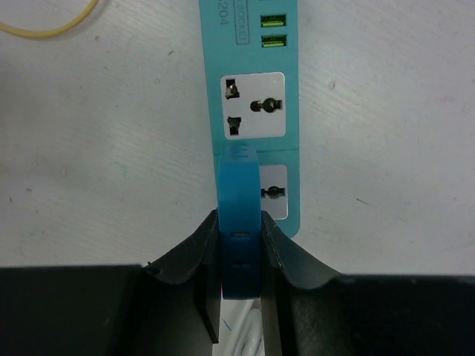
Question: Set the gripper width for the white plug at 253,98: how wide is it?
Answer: About 1.3 inches.

